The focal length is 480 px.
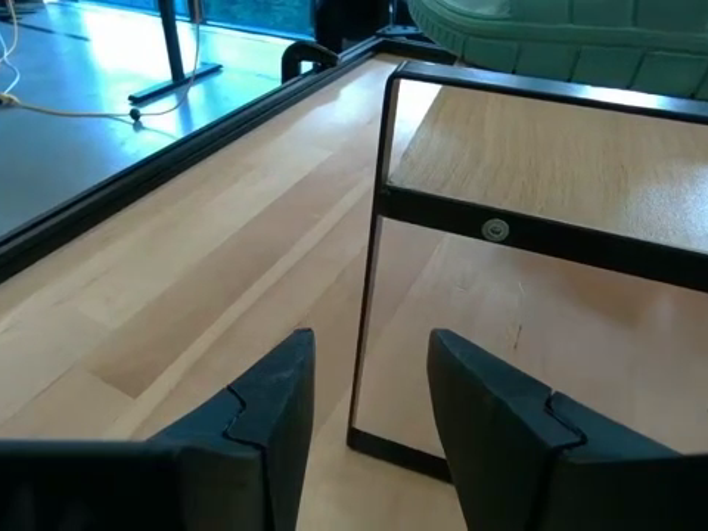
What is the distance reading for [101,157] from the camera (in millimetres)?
2121

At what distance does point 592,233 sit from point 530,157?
0.095ft

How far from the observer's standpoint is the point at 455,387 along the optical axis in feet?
0.290

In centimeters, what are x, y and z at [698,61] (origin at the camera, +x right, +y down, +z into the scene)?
(14.3, -8.5, 20.8)

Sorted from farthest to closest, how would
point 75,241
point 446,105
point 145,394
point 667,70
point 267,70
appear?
point 267,70, point 75,241, point 145,394, point 667,70, point 446,105

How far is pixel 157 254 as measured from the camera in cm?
34.3

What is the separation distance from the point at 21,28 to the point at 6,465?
14.953 feet

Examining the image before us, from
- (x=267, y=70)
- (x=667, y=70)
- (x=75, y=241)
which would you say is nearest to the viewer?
(x=667, y=70)

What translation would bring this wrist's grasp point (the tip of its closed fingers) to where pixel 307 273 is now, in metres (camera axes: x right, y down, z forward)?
(-0.037, -0.014, 0.233)

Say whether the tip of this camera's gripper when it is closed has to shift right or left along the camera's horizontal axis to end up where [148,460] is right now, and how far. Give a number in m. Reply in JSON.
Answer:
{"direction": "left", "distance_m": 0.018}

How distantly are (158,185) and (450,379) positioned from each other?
389 mm

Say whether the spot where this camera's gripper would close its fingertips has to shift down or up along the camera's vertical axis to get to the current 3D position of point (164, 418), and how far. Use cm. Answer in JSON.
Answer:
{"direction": "down", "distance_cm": 6.0}

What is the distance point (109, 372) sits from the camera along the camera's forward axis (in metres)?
0.261

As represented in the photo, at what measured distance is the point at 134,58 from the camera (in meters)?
3.097

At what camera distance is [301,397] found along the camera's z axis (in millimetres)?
84

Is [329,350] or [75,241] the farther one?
[75,241]

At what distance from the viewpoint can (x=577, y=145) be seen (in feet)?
0.450

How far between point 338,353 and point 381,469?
0.247ft

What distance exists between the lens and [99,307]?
29.7cm

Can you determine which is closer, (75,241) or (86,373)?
(86,373)

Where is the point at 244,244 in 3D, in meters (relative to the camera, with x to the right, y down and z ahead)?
(-0.085, -0.016, 0.362)

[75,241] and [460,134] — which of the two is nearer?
[460,134]

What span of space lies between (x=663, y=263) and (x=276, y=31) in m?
3.574

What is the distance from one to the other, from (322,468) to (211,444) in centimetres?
18.9

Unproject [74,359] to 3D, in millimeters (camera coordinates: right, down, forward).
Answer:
(-162, 54, 264)

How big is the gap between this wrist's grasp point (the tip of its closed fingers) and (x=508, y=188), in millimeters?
67

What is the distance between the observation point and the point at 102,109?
2.445m
